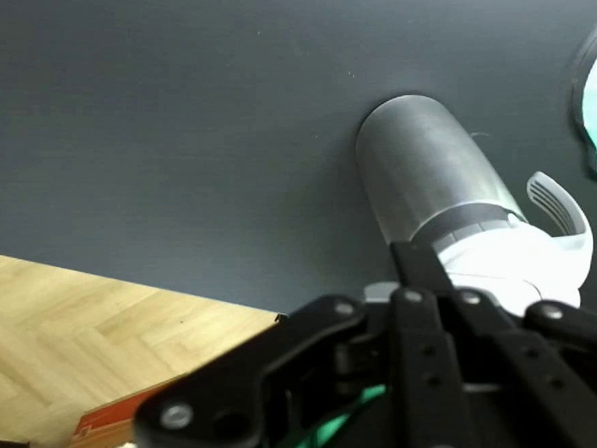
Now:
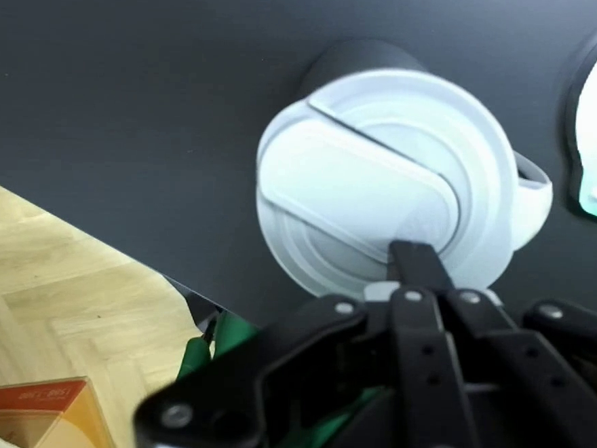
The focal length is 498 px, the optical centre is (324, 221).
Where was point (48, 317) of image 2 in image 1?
[138, 334]
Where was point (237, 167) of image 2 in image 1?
[315, 220]
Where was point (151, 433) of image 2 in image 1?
on the gripper
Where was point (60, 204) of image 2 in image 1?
[183, 284]
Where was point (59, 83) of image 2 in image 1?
[161, 198]
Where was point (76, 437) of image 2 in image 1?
hidden
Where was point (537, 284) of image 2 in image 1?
hidden
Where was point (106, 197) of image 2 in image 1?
[218, 269]
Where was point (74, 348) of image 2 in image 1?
[168, 353]
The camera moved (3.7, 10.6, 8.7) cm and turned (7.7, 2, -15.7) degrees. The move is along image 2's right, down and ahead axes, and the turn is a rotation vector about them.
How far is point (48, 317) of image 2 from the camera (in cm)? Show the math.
In image 1: (138, 334)
Lens distortion: small
Without the rotation = (138, 334) rotated by (-7.7, -2, 15.7) degrees = (77, 348)
Parallax in y = 348 - 317 = 31 px
Pixels from centre = 348 - 221 = 127 px
Depth = (focal length · move down - pixels from centre · move ahead) / parallax = (498 · 10.6 - 127 · 8.7) / 31 = (5278.8 - 1104.9) / 31 = 4173.9 / 31 = 134.6 cm
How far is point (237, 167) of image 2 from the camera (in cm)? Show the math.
In image 1: (315, 220)
Lens distortion: small
Without the rotation = (315, 220) rotated by (-7.7, -2, 15.7) degrees = (289, 282)
Parallax in y = 282 - 167 = 115 px
Pixels from centre = 282 - 221 = 61 px
Depth = (focal length · move down - pixels from centre · move ahead) / parallax = (498 · 10.6 - 61 · 8.7) / 115 = (5278.8 - 530.7) / 115 = 4748.1 / 115 = 41.3 cm
